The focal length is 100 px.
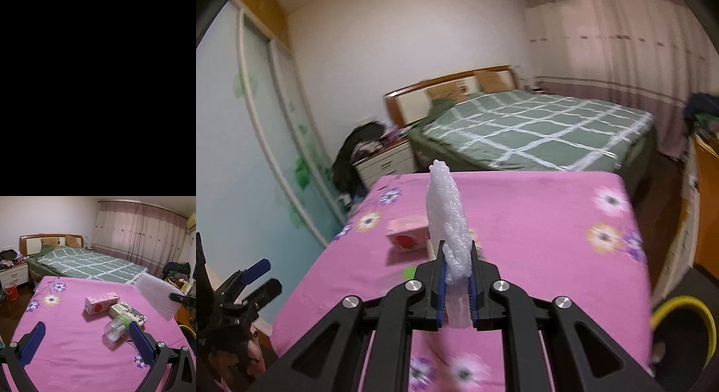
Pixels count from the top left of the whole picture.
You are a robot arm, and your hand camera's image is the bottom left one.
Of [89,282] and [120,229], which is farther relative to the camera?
[120,229]

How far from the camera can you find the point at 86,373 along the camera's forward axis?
16.4 cm

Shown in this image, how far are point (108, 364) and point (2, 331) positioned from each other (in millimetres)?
1334

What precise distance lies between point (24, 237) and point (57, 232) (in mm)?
897

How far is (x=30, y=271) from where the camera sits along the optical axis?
59.23 inches

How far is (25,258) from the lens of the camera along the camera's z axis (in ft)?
4.96

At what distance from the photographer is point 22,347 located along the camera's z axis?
0.06 m

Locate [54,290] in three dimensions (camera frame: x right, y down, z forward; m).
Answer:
(-0.180, -0.016, 0.402)

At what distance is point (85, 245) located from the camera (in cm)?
308.5

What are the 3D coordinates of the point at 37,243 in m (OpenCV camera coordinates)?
(-1.246, -1.081, 1.689)

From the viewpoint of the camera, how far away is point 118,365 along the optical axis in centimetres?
19.0

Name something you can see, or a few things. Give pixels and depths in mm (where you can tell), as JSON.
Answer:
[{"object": "pink flowered tablecloth", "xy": [70, 351], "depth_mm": 202}, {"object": "white patterned box", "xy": [128, 312]}, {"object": "pink carton", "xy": [100, 302], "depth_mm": 317}, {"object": "red bucket", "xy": [10, 291], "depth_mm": 1158}, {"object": "green checked bed", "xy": [86, 263], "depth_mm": 1544}, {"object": "clear plastic bottle", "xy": [116, 328]}]

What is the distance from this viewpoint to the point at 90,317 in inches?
12.47

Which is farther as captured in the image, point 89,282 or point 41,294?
point 89,282

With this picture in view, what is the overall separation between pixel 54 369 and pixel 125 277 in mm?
1197

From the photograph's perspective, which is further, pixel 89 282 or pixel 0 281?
pixel 0 281

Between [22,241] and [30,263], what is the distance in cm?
56.2

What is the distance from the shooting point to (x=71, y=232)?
241.4 cm
